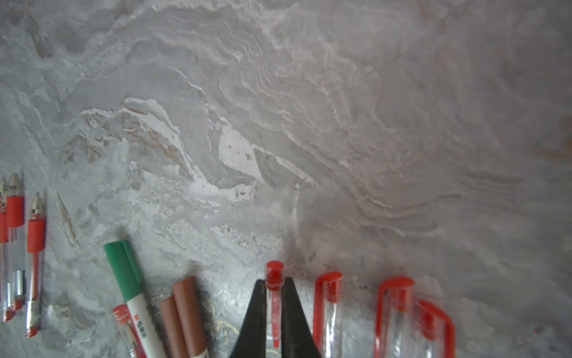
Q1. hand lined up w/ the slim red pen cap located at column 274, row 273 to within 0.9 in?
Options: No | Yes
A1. Yes

